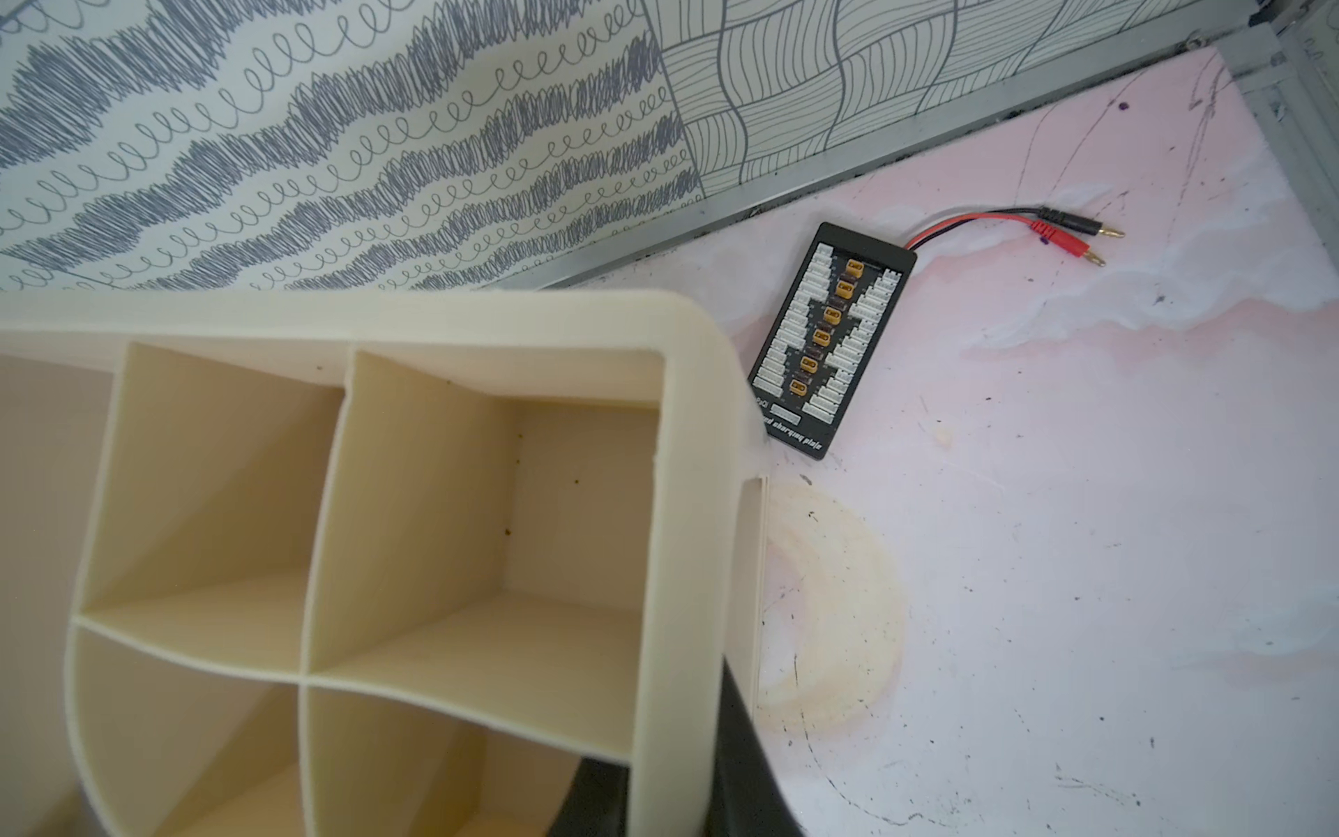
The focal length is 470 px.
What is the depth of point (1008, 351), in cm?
30.2
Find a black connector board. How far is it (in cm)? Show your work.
Pixel: (853, 274)
Opposite edges: (777, 437), (870, 237)
Size in pixels = √((870 − 777)² + (437 − 237)²) = 221 px
Real size ≈ 14.2 cm
Distance from the camera = focal length × real size ÷ size in pixels = 470 × 14.2 ÷ 221 = 30.2 cm
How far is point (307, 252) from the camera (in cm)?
34.6
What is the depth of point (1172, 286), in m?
0.283
